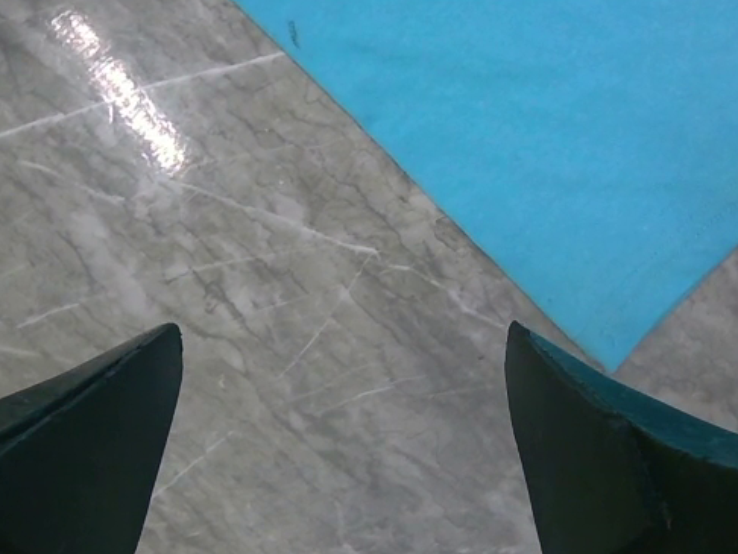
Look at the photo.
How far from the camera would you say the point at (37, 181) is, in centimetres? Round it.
Estimated at 24 centimetres.

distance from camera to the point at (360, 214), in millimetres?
The camera is 239 millimetres from the point at (360, 214).

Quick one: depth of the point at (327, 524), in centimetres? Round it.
27 centimetres, roughly.

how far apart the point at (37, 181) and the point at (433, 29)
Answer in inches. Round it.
That's roughly 7 inches.

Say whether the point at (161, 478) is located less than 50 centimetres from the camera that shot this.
Yep

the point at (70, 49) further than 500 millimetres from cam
Nope

